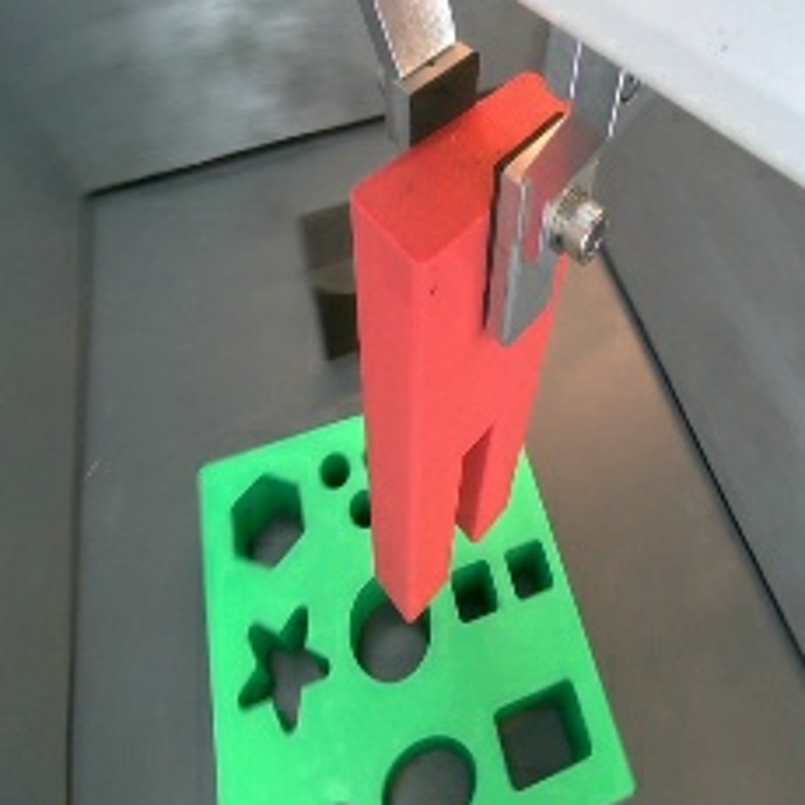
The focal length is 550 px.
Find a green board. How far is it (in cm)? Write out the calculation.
Location: (502, 652)
Edges: (208, 633), (575, 613)
Apparent size = sqrt((575 - 208)**2 + (633 - 613)**2) = 368 px
True size ~ 23.5 cm
Depth = focal length * true size / apparent size = 550 * 23.5 / 368 = 35.1 cm
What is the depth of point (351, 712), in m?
0.329
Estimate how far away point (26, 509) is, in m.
0.395
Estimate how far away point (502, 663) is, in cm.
34.3
